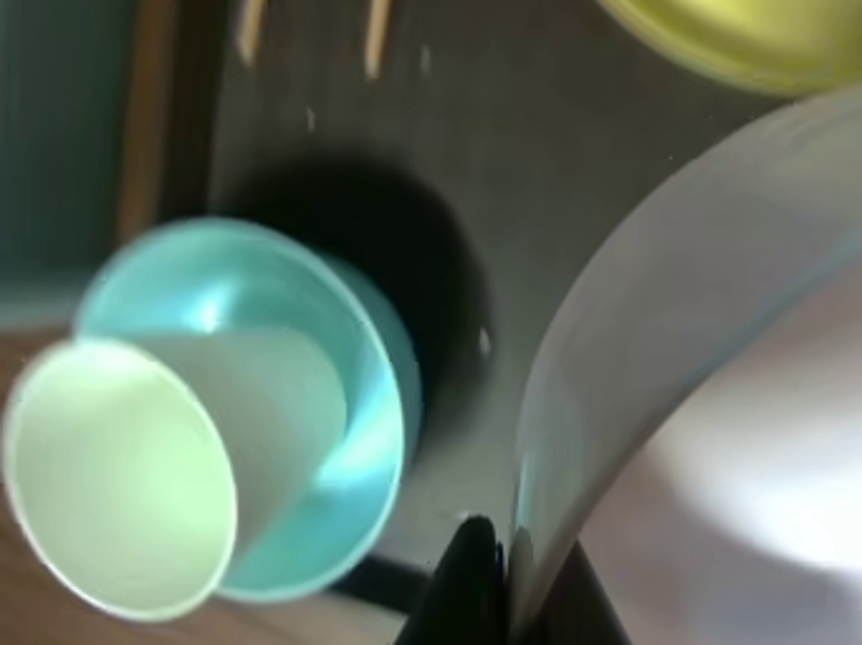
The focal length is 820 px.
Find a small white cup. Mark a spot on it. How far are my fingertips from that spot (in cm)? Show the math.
Where the fingertips would meet: pixel (501, 588), depth ≈ 9.5 cm
Small white cup: pixel (170, 433), depth ≈ 24.4 cm
Ahead = object depth - fingertip depth = 24.4 - 9.5 = 14.9 cm
Right of the fingertips ≈ -9.9 cm
Down from the fingertips ≈ 0.9 cm
Straight-line distance = sqrt(ahead^2 + right^2 + down^2) = sqrt(14.9^2 + (-9.9)^2 + 0.9^2) = 17.9 cm
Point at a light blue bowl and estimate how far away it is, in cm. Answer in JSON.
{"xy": [211, 276], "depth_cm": 28.4}
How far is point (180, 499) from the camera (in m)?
0.243
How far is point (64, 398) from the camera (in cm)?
22.3
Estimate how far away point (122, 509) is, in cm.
23.4
